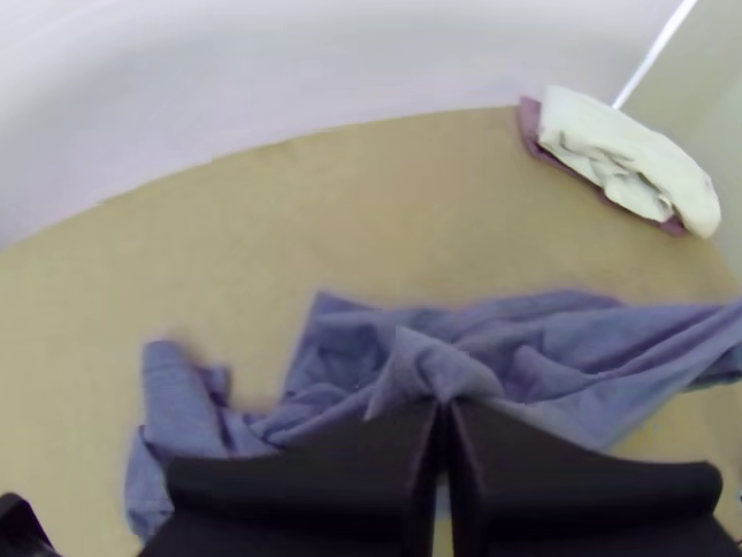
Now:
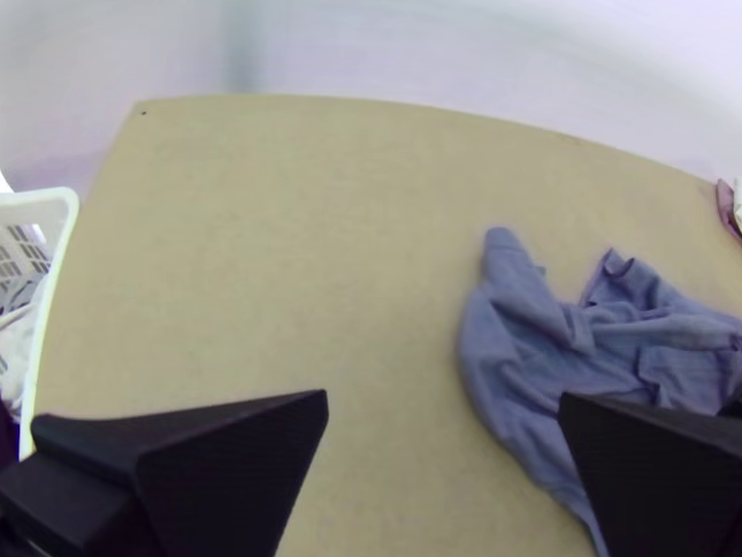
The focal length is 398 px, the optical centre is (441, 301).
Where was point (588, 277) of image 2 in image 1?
[293, 351]
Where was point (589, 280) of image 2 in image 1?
[293, 354]
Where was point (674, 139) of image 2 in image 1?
[449, 73]
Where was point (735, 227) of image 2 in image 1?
[549, 154]
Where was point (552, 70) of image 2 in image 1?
[237, 73]
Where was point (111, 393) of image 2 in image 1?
out of view
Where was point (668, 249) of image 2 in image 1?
[431, 238]
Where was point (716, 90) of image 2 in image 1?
out of view
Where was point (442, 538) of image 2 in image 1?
out of view
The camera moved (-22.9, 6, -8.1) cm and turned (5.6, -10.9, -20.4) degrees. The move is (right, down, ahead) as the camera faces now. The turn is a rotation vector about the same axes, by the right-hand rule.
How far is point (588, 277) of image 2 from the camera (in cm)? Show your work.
Same point in image 1: (293, 351)
Lens distortion: too large to triangulate
Depth by eye ≈ 40.4 cm
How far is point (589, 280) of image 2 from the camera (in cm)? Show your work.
Same point in image 1: (293, 354)
Lens distortion: too large to triangulate
Depth by eye ≈ 40.2 cm
